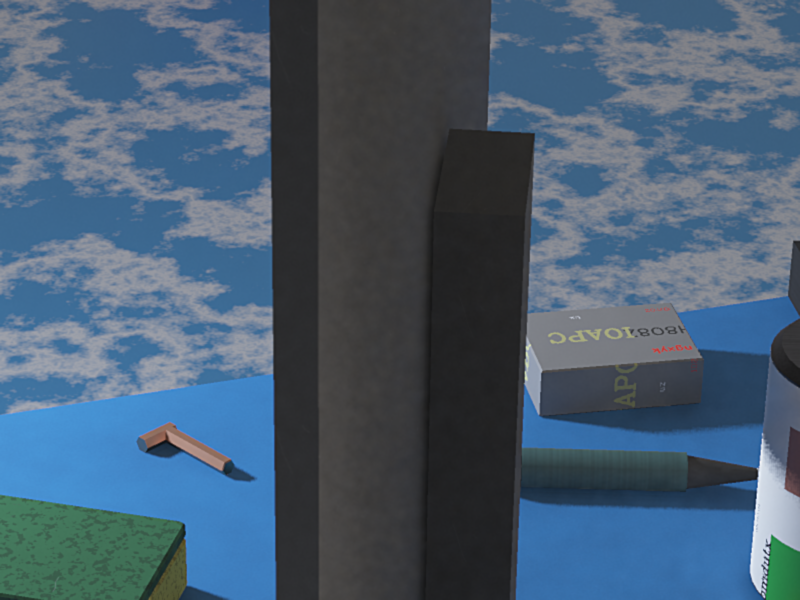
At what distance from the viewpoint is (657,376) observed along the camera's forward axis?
116.6cm

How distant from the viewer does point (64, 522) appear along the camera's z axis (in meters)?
1.030

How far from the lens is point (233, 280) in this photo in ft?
8.614

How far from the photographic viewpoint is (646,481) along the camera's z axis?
1103 mm

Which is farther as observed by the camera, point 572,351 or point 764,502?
point 572,351

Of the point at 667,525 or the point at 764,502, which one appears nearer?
the point at 764,502

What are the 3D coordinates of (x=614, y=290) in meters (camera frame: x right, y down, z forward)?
(0.215, -0.010, 2.618)

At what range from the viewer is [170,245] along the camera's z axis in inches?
105.99

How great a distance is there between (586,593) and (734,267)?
165.0 centimetres

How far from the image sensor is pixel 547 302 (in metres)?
2.593

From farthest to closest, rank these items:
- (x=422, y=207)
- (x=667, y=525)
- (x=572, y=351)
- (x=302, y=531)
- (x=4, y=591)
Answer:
(x=572, y=351) > (x=667, y=525) > (x=4, y=591) > (x=422, y=207) > (x=302, y=531)

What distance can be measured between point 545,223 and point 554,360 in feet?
5.222

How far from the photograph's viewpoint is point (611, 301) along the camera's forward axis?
2597 mm

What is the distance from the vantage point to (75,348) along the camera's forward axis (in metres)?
2.498

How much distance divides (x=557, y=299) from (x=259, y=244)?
0.322 metres

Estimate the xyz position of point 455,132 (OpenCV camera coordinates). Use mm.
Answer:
(16, -49, 759)

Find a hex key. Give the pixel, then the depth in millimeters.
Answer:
[185, 446], 1130 millimeters

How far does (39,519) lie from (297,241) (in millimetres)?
609
